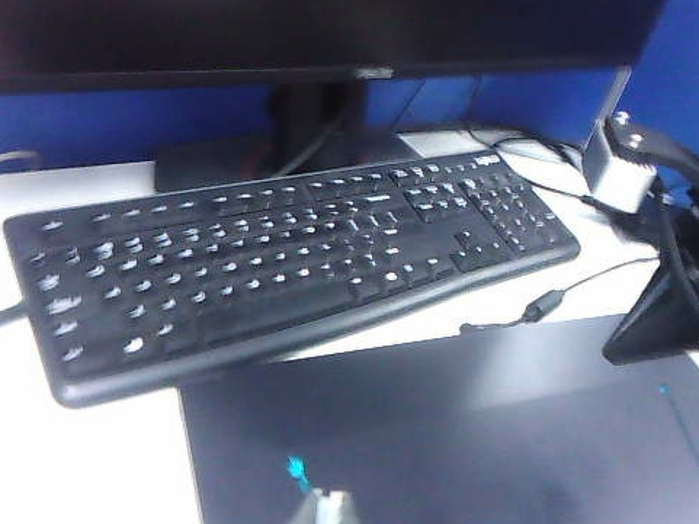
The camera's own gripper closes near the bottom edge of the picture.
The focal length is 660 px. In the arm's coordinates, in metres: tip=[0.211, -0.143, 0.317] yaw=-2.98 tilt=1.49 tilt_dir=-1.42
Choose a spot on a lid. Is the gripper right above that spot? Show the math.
Lid: at (496, 468)
Where the gripper would land: below the picture
Gap right in the picture: about 0.103 m
Gap up in the picture: about 0.183 m
Picture right, in the arm's axes = (cos(yaw), sin(yaw)) = (cos(-2.98), sin(-2.98)) = (-0.987, -0.161)
Picture up, in the arm's axes = (-sin(yaw), cos(yaw)) = (0.161, -0.987)
Move = gap right * picture right + gap up * picture up = 0.103 * (-0.987, -0.161) + 0.183 * (0.161, -0.987) = (-0.072, -0.197) m
New position = tip + move = (0.211, -0.143) + (-0.072, -0.197) = (0.139, -0.340) m
Distance to move = sqrt((-0.072)^2 + (-0.197)^2) = 0.210 m
Lined up (within 0.02 m)? 0.210 >= 0.02, so no
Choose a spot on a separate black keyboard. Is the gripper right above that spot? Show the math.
Separate black keyboard: at (279, 257)
Where the gripper would land: below the picture
Gap right in the picture: about -0.043 m
Gap up in the picture: about 0.319 m
Picture right, in the arm's axes = (cos(yaw), sin(yaw)) = (cos(-2.98), sin(-2.98)) = (-0.987, -0.161)
Picture up, in the arm's axes = (-sin(yaw), cos(yaw)) = (0.161, -0.987)
Move = gap right * picture right + gap up * picture up = -0.043 * (-0.987, -0.161) + 0.319 * (0.161, -0.987) = (0.094, -0.308) m
New position = tip + move = (0.211, -0.143) + (0.094, -0.308) = (0.305, -0.451) m
Distance to move = sqrt(0.094^2 + (-0.308)^2) = 0.322 m
Lined up (within 0.02 m)? 0.322 >= 0.02, so no
